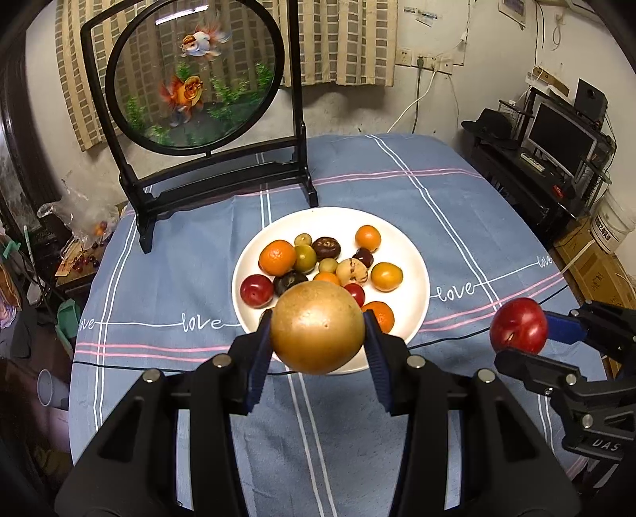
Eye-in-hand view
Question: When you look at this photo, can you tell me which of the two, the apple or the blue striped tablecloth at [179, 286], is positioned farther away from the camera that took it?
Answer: The blue striped tablecloth

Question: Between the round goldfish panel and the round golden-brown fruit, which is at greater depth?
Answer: The round goldfish panel

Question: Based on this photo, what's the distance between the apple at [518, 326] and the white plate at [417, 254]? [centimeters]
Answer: 23.4 centimetres

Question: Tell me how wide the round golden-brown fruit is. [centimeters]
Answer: 4.3 centimetres

